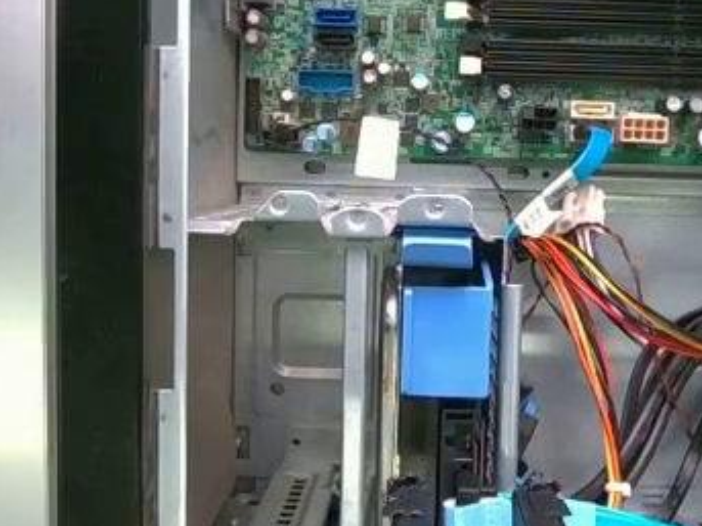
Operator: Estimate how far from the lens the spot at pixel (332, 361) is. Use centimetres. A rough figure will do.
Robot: 35 centimetres
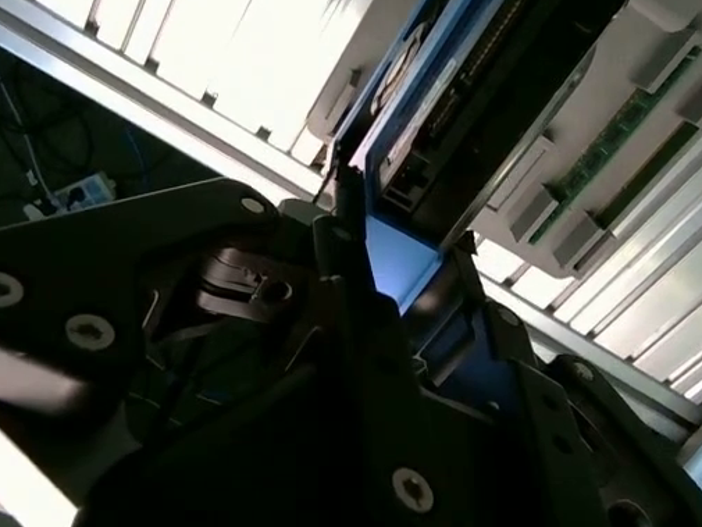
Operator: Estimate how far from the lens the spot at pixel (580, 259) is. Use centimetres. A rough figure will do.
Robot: 35 centimetres
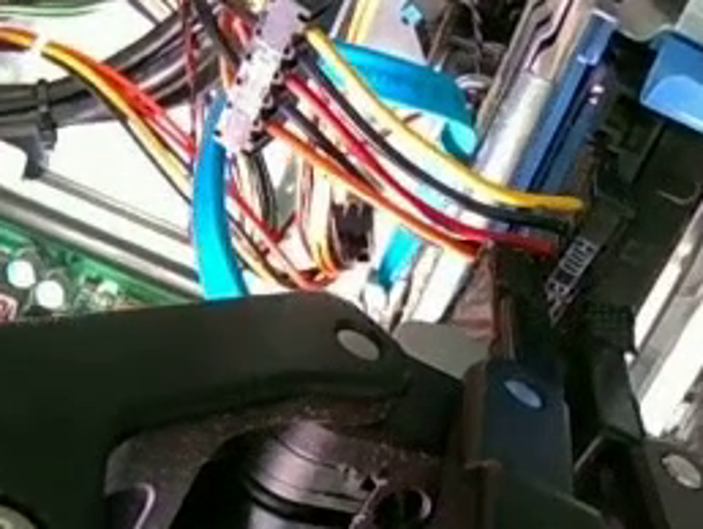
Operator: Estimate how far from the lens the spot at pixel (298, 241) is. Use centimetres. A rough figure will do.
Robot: 31 centimetres
